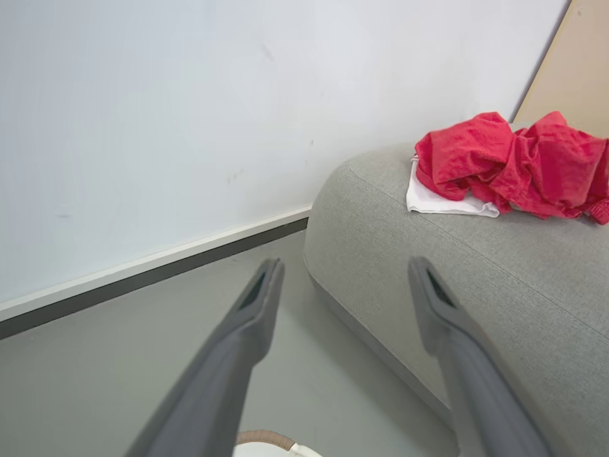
Operator: Let me know the depth of the surface at (249, 216).
A) 1086 mm B) 521 mm C) 753 mm D) 361 mm
Robot: C
Operator: The surface at (493, 301) and the surface at (98, 235): which one is nearer to the camera?
A) the surface at (98, 235) B) the surface at (493, 301)
Robot: B
Operator: Less than 520 mm from the camera: is that where the surface at (297, 219) is?
A) Yes B) No
Robot: B
